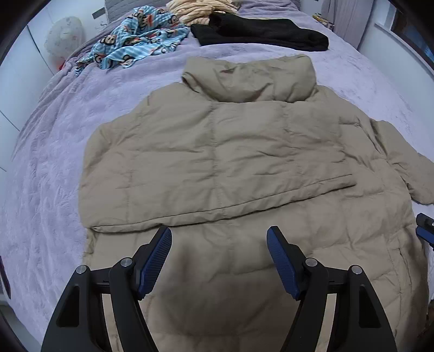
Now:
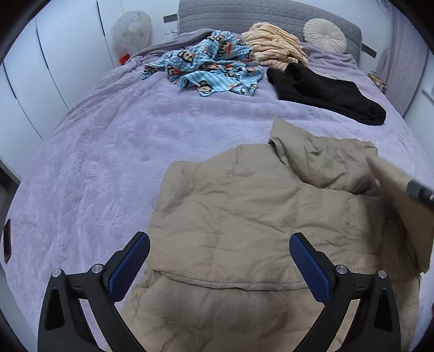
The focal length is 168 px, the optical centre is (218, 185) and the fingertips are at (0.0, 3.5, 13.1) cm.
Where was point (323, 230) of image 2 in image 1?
[252, 141]
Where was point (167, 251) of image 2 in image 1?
[91, 204]
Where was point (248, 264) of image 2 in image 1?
[162, 193]
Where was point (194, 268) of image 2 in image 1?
[114, 212]
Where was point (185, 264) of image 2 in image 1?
[106, 211]
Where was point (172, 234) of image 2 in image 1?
[94, 187]
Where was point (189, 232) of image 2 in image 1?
[107, 180]
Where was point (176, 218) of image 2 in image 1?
[97, 172]
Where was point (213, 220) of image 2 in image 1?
[127, 162]
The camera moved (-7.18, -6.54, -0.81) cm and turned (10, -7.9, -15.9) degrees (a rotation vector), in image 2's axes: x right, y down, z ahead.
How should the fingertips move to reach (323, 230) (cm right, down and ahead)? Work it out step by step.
In image 1: (252, 141)
Lens distortion: too large to triangulate
Estimated depth ≈ 18.8 cm
Right of the camera ≈ 14.1 cm
Down from the camera ≈ 6.1 cm
Offset = (right, down, depth) - fingertips = (14.1, 6.1, 18.8) - (0.0, 3.5, 13.1) = (14.1, 2.6, 5.7) cm
Would the fingertips close on that exact spot? no
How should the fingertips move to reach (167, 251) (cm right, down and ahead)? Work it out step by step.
In image 1: (91, 204)
Lens distortion: too large to triangulate
Estimated depth ≈ 18.3 cm
Right of the camera ≈ -6.1 cm
Down from the camera ≈ 7.9 cm
Offset = (right, down, depth) - fingertips = (-6.1, 7.9, 18.3) - (0.0, 3.5, 13.1) = (-6.1, 4.4, 5.2) cm
Would the fingertips close on that exact spot? no
